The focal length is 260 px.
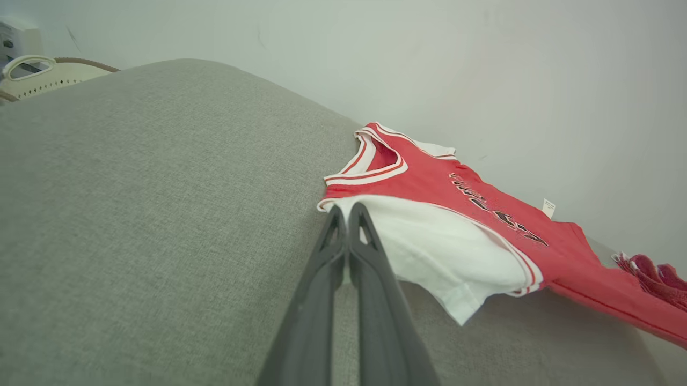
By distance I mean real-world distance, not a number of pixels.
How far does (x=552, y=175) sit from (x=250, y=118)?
689mm

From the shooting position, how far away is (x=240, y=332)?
0.145m

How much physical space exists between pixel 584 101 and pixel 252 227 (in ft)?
2.286

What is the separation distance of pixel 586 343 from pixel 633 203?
0.640m

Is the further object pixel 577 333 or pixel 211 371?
pixel 577 333

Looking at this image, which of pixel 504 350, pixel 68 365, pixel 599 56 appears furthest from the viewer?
pixel 599 56

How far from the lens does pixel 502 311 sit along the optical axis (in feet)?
0.738

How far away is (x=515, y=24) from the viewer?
47.8 cm

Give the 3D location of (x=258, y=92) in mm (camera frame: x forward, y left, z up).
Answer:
(368, 115, 131)

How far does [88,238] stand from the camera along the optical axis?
14.8cm

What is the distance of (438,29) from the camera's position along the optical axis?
49.5 centimetres

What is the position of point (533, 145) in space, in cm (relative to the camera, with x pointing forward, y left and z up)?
(58.4, -43.7, 9.2)

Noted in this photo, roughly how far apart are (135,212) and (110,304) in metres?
0.060

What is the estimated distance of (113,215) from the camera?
16.3 cm

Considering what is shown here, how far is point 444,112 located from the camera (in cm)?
57.1

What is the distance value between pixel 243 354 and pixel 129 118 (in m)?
0.225

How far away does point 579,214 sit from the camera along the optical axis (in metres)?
0.655

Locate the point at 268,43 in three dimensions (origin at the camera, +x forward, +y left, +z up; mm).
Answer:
(538, 148, 294)

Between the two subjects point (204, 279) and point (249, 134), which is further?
point (249, 134)

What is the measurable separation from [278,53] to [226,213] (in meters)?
0.463

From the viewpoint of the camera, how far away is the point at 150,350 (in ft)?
0.411

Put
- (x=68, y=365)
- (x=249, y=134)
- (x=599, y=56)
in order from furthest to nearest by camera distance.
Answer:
(x=599, y=56) → (x=249, y=134) → (x=68, y=365)

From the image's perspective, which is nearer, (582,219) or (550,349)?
(550,349)
